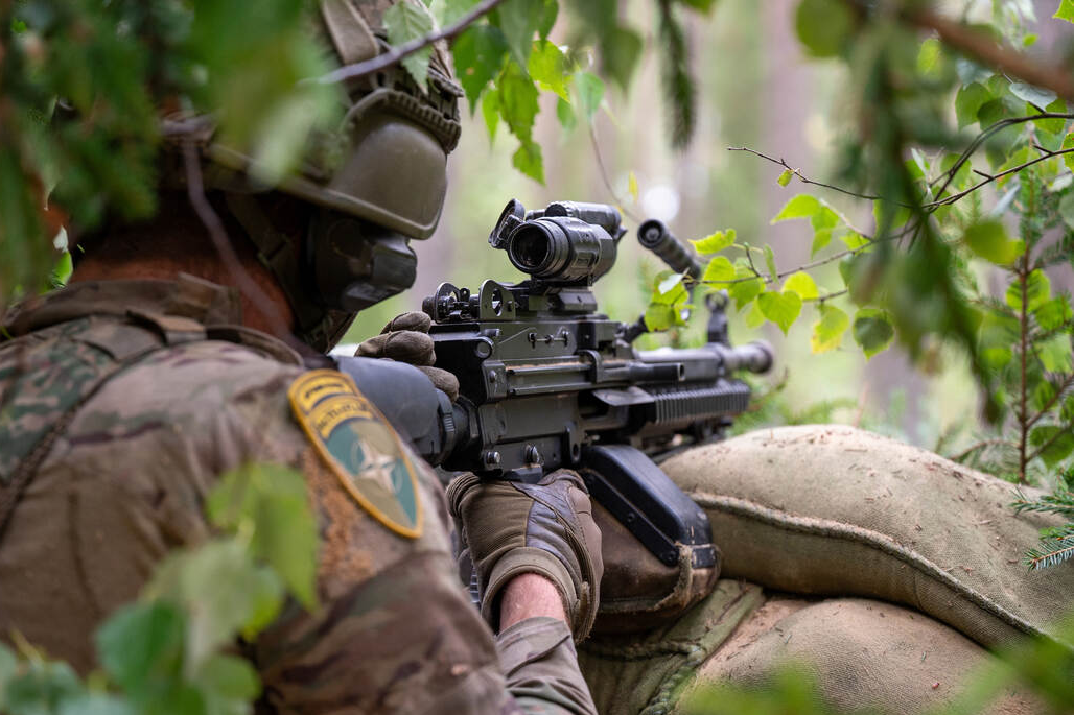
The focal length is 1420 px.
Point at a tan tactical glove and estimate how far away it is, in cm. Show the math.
Pixel: (531, 540)
Edge pixels: (452, 480), (598, 593)
Apparent size = √((598 − 452)² + (593 − 480)²) = 185 px
Real size ≈ 14.0 cm
Depth = focal length × real size / apparent size = 1420 × 14.0 / 185 = 107.5 cm
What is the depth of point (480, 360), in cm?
110.9
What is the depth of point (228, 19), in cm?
57.7
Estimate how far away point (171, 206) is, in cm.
85.5
